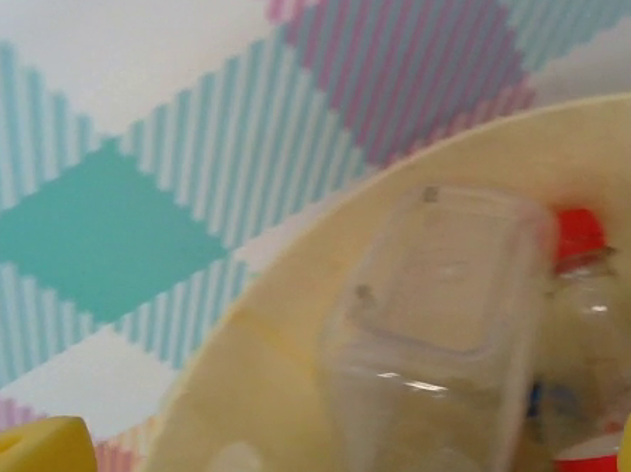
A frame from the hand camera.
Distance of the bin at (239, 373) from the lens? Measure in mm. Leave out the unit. 205
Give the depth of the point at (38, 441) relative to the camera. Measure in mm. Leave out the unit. 82
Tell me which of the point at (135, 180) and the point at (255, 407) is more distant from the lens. point at (135, 180)
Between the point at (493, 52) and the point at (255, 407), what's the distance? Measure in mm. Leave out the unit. 186
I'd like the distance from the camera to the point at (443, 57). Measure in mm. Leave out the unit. 247
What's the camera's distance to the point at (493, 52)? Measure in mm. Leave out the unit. 250
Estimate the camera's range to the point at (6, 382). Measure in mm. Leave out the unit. 334
